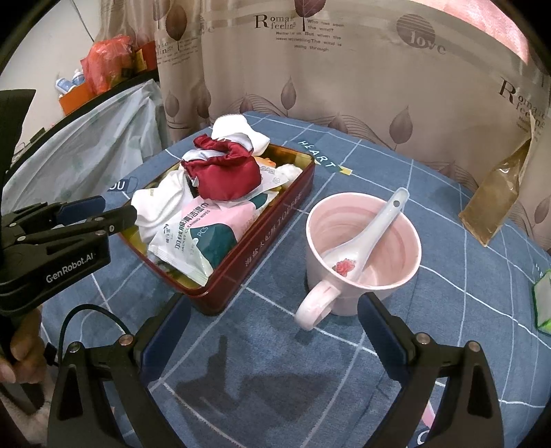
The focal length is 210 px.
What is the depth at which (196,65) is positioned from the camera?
487 mm

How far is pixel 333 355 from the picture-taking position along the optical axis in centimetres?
15.7

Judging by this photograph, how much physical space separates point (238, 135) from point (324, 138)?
251 millimetres

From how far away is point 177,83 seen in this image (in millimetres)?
486

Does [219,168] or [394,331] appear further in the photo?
[219,168]

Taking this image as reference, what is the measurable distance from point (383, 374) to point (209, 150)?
10.95 inches

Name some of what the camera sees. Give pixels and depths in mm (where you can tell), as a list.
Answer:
- pink mug (322, 290): 130 mm
- brown bag (492, 203)
- tin (276, 227): 233 mm
- green packet (544, 296)
- towel (158, 203): 202 mm

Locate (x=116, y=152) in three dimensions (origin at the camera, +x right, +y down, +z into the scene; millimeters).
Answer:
(-572, -294, 566)

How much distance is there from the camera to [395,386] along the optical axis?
129mm

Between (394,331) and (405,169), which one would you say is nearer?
(394,331)

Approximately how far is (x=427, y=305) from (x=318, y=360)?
5.40 inches

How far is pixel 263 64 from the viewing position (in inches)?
16.20

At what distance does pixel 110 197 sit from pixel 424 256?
51.2cm

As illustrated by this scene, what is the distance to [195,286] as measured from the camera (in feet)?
0.521

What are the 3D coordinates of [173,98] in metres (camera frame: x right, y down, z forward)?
(-0.319, -0.427, 0.512)

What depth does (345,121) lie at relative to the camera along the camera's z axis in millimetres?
421

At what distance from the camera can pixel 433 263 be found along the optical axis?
21.4 centimetres

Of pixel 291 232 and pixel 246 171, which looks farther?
pixel 291 232
